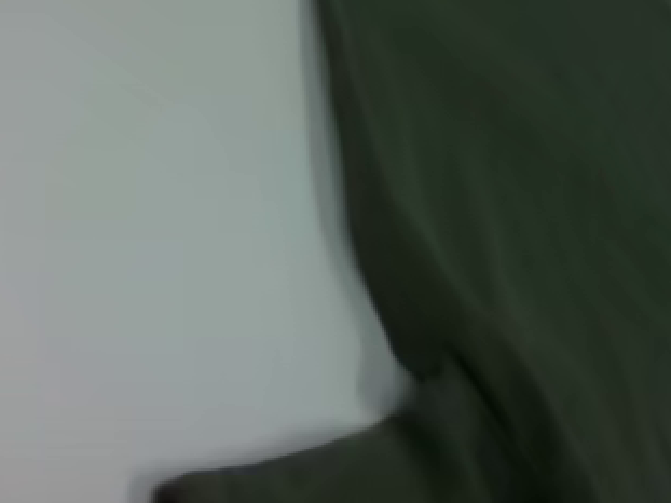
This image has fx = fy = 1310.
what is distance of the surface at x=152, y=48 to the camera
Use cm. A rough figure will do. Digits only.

31

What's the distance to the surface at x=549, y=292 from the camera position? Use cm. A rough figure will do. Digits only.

39

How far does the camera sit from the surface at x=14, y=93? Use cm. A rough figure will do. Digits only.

26

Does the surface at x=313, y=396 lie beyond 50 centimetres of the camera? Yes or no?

No.

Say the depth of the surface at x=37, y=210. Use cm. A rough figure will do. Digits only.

25

